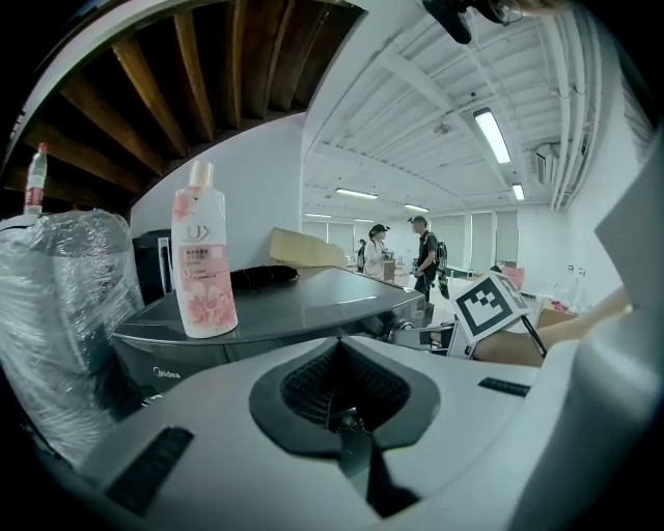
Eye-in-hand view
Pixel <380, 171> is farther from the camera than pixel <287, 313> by 9 feet.
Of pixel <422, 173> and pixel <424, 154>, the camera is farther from pixel <422, 173>.
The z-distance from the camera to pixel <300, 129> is 5 feet.
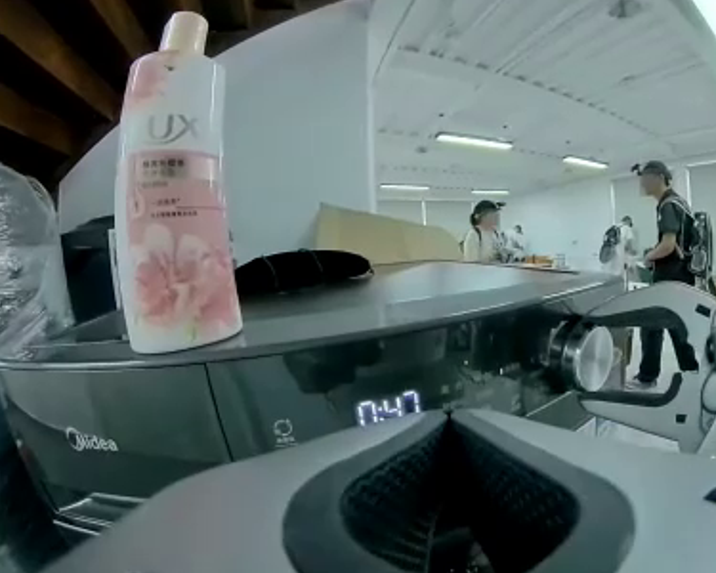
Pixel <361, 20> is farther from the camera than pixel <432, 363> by 4 feet.
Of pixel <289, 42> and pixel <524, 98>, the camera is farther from pixel <524, 98>.
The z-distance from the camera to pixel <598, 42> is 5 feet.
